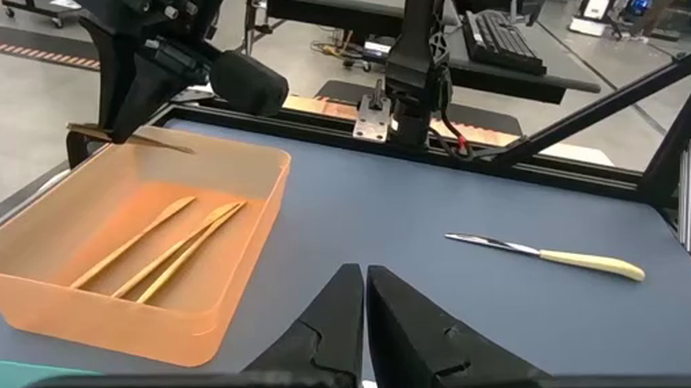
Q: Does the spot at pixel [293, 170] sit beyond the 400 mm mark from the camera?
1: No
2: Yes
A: 2: Yes
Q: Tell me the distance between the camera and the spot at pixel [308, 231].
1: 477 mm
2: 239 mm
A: 1: 477 mm
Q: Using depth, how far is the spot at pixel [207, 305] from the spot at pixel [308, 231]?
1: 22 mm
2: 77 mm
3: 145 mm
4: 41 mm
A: 3: 145 mm
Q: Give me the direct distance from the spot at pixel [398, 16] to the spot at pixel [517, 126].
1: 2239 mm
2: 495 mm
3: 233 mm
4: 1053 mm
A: 1: 2239 mm
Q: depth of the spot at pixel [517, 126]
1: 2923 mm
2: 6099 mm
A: 1: 2923 mm
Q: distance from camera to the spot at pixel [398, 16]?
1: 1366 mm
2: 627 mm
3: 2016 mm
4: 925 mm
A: 4: 925 mm
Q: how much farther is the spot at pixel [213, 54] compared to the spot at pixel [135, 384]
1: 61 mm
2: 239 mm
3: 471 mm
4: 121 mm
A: 2: 239 mm
